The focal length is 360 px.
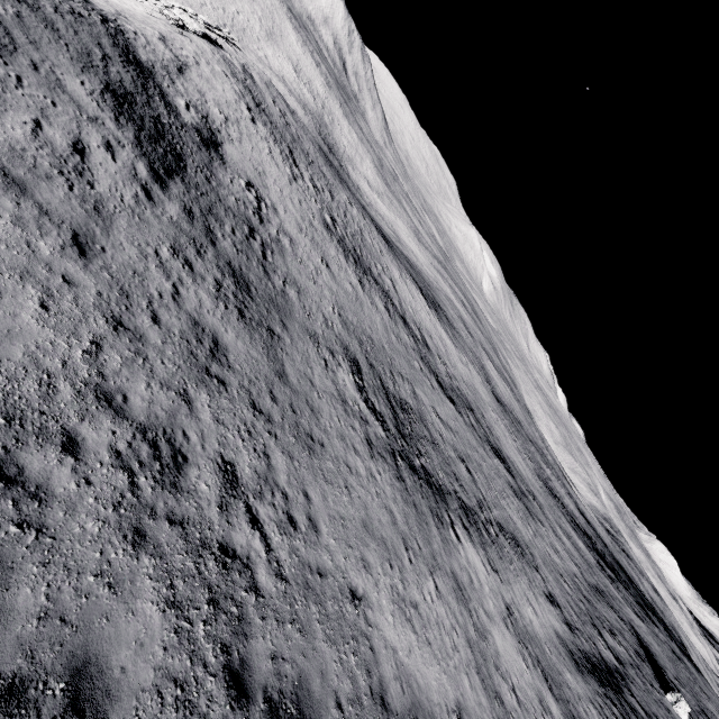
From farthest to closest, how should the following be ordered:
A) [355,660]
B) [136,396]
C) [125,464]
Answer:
[355,660] → [136,396] → [125,464]

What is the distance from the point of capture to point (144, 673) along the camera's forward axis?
5.42 m

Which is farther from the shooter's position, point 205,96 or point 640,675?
point 640,675

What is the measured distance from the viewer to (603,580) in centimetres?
3781

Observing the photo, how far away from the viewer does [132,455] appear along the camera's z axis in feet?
23.6

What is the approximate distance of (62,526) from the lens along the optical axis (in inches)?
223

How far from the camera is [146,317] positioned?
30.7 feet

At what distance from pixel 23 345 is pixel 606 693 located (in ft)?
97.3

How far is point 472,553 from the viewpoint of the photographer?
665 inches

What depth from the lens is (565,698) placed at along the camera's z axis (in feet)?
52.2

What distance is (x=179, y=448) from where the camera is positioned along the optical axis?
26.5 ft

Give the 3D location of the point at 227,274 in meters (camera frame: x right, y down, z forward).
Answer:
(-4.96, -3.19, 13.51)

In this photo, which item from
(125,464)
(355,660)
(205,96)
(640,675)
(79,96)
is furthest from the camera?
(640,675)

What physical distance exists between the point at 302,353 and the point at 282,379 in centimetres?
241

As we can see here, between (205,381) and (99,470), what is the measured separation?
360 cm

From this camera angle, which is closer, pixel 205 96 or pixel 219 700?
pixel 219 700

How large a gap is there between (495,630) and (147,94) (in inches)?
1053

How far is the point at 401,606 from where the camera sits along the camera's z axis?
1090 centimetres

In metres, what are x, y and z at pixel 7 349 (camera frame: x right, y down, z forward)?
(-6.32, -0.17, 6.45)

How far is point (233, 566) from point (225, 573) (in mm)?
225

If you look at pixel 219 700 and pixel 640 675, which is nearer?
pixel 219 700

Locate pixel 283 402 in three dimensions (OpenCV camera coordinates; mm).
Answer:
(-2543, 1450, 12055)

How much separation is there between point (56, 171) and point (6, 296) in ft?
15.6
